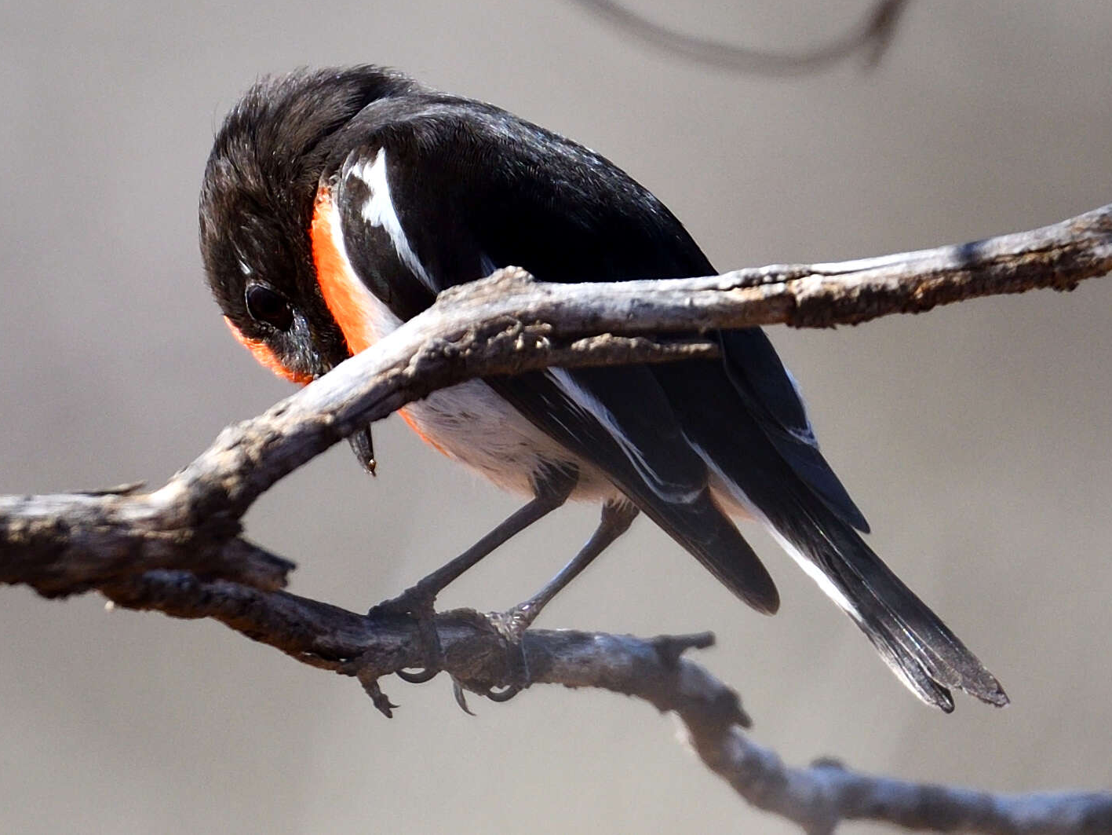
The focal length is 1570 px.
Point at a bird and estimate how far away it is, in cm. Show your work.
Position in the image: (619, 433)
Endpoints: (231, 115), (1007, 701)
Size in the image = √((1007 - 231)² + (701 - 115)²) = 972 px
Real size ≈ 9.2 cm
Distance = focal length · real size / size in the image = 1570 · 9.2 / 972 = 14.9 cm
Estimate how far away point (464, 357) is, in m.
0.112
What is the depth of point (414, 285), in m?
0.145
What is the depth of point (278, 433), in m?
0.103
